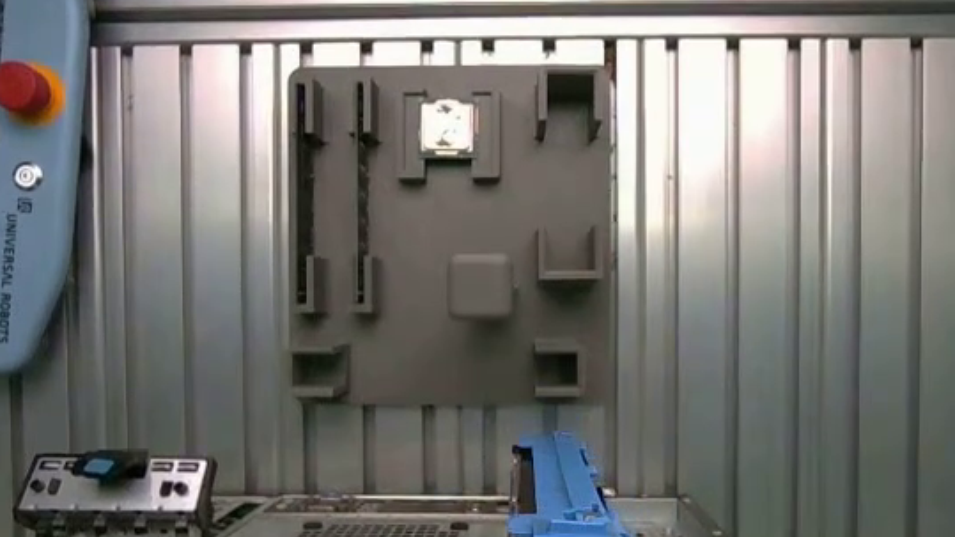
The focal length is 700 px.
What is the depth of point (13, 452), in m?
0.465
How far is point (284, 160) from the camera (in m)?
0.458
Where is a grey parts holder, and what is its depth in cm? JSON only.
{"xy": [454, 259], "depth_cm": 31.4}
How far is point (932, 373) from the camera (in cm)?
45.8
